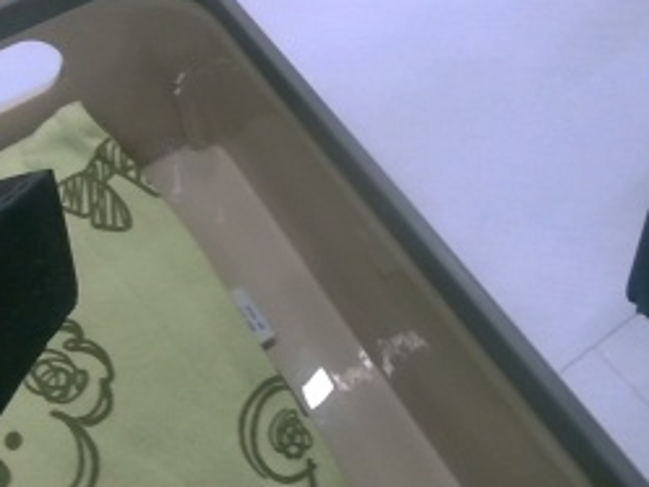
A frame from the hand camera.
How far back from the lens is the light green cloth at (152, 449)? Give it in meters. Reply in plain English.
0.165 m.

Estimate how far the spot at pixel (551, 381) lies from the light green cloth at (152, 449) in the physical scene. Give it in meters. Reply in plain English.
Around 0.113 m, point to point.

The spot at pixel (613, 433) is how far from the spot at pixel (102, 480)? Give it in meters. Reply in plain English.
About 0.168 m apart.

For the spot at pixel (551, 381) and the spot at pixel (303, 139), whose distance to the camera is larger? Reply in plain English.
The spot at pixel (303, 139), it's more distant.

Give me the depth of the spot at pixel (256, 209). Give it in meters. Reply in plain English.
About 0.239 m.

How far away does the spot at pixel (102, 480) sit from the point where this was shot? Give it in meters. Reply in plain English.
About 0.160 m.

